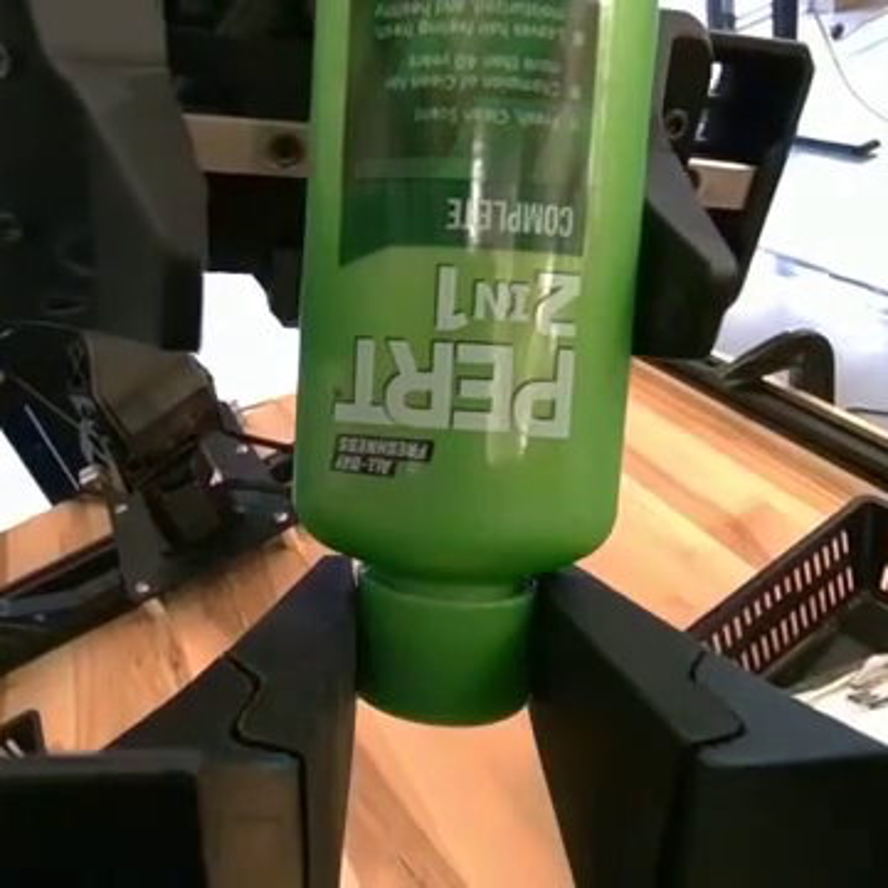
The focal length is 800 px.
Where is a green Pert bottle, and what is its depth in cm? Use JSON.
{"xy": [479, 94], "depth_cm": 8.0}
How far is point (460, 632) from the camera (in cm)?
8.8
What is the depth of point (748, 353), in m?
0.538
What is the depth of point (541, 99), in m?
0.081
